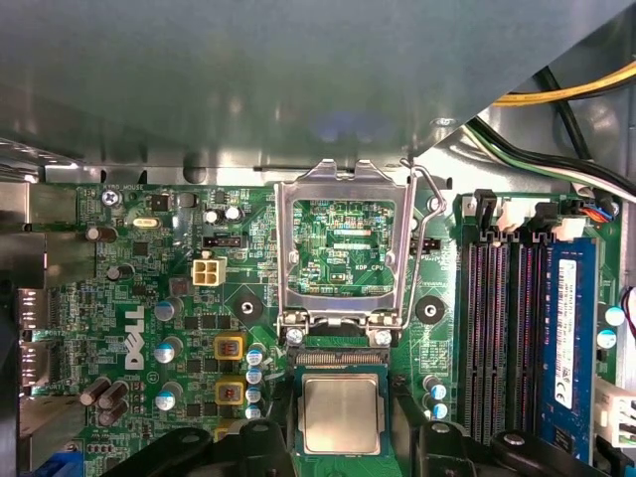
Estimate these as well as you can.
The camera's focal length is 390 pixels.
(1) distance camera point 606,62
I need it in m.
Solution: 0.171 meters
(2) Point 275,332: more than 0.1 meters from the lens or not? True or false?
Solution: true
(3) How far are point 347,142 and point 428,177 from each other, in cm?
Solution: 4.7 centimeters
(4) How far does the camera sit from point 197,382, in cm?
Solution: 16.2 centimeters
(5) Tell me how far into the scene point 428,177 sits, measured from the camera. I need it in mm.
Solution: 151 millimeters
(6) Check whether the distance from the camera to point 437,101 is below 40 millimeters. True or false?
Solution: false
